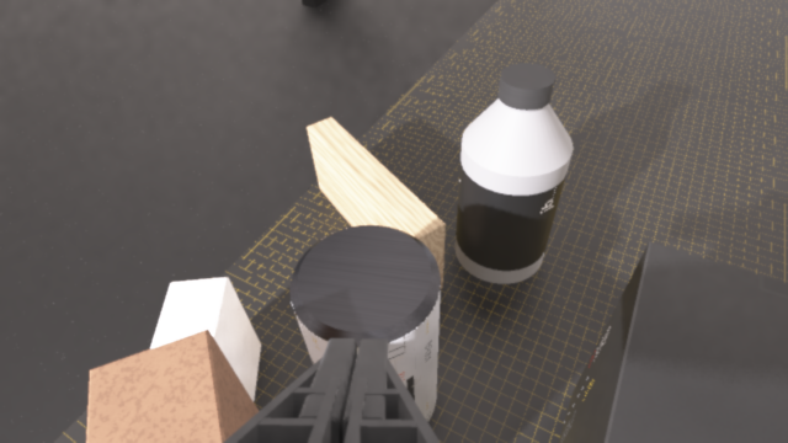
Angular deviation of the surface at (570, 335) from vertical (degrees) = 90
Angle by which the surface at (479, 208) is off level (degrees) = 90
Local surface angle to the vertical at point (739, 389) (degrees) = 90
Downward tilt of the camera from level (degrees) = 46
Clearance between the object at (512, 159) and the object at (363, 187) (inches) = 1.0
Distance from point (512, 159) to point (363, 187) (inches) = 4.2
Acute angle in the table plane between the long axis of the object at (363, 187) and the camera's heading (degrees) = 31
